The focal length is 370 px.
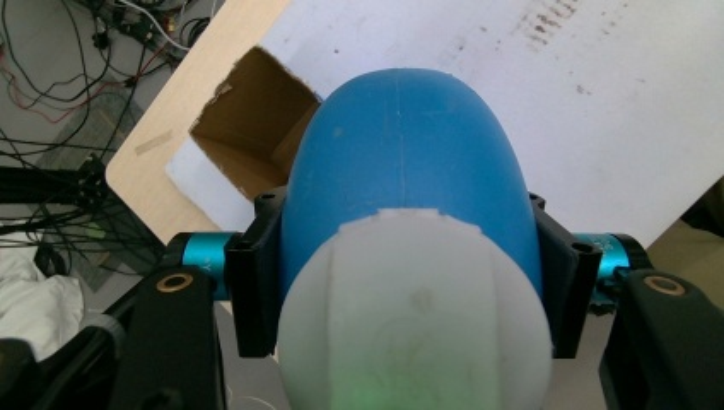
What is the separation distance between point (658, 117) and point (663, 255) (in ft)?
0.694

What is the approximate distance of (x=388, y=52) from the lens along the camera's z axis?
0.442 meters

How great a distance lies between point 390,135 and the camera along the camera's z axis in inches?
3.35

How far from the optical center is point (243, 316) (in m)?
0.083

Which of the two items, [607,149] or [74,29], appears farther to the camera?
[74,29]

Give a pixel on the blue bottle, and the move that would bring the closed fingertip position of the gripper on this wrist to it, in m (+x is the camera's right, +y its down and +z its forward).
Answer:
[402, 161], offset (-0.001, -0.017, -0.033)

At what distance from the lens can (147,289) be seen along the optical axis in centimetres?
6.8

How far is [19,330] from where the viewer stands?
121.3 centimetres

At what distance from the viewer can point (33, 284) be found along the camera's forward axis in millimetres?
1330

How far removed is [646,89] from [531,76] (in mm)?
115

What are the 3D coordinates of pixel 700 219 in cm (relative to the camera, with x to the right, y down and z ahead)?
(51.6, 2.2, 56.1)

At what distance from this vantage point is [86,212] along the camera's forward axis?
128.1 cm

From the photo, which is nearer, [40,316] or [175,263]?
[175,263]

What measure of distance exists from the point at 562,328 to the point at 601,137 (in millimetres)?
392

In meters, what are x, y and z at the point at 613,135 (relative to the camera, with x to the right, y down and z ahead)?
(0.269, -0.074, 0.393)

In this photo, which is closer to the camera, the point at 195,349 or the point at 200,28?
the point at 195,349

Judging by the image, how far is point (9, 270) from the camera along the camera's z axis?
1326 mm

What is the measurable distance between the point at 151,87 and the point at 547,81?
130.3cm
